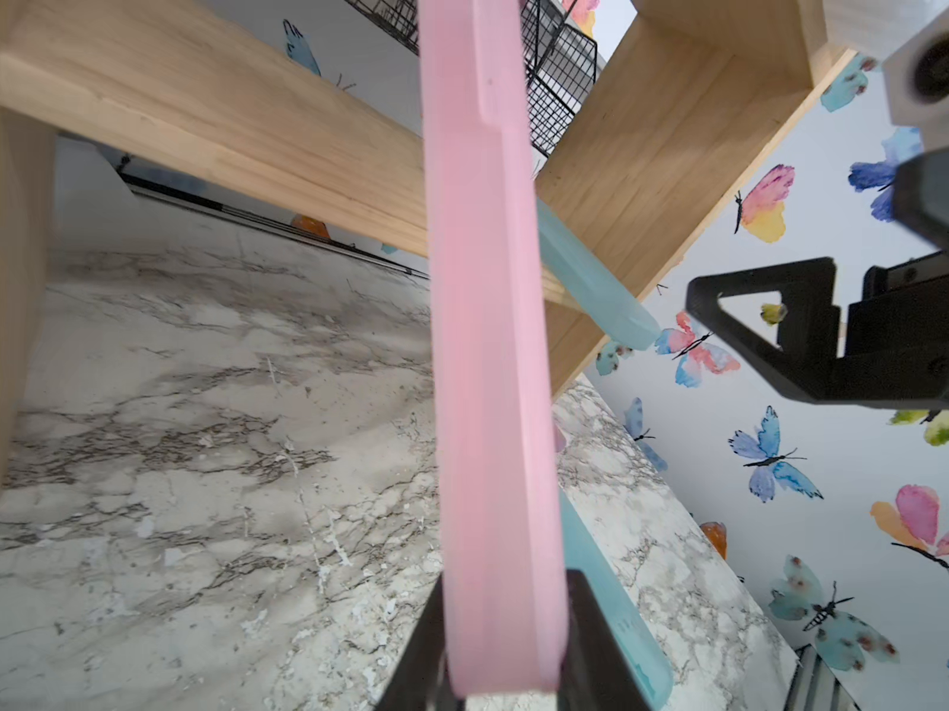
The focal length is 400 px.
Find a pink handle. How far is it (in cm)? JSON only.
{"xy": [503, 551], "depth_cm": 6.6}
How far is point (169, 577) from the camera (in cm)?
22.6
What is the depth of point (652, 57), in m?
0.389
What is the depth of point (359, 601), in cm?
27.6
